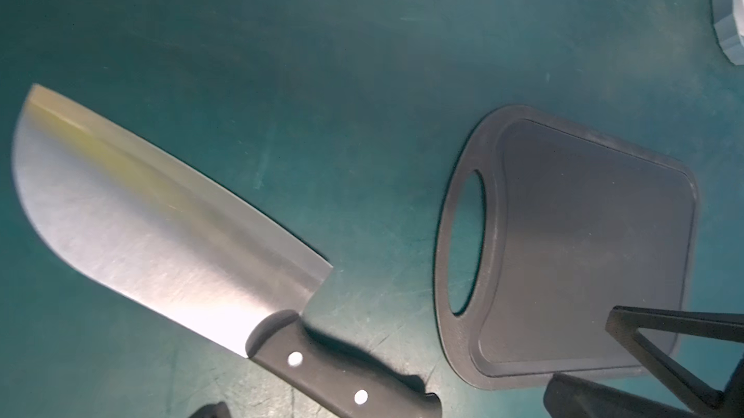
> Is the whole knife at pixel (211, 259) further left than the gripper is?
yes
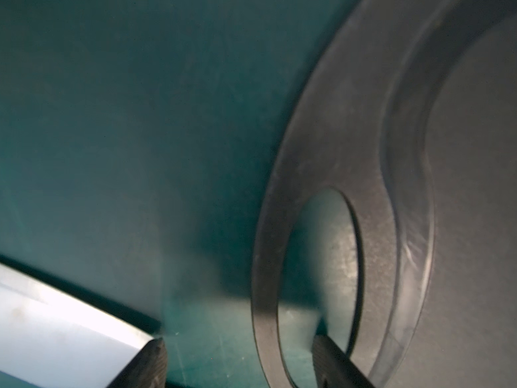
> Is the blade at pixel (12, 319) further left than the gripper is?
yes
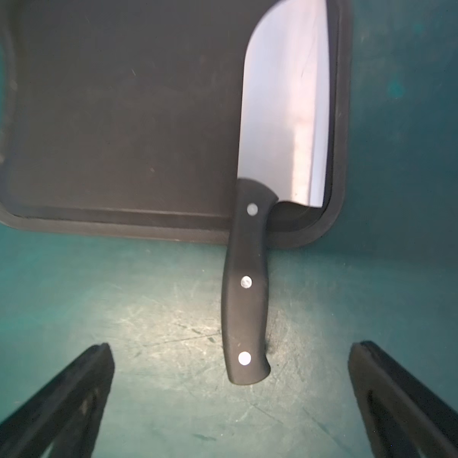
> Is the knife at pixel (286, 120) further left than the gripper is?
no
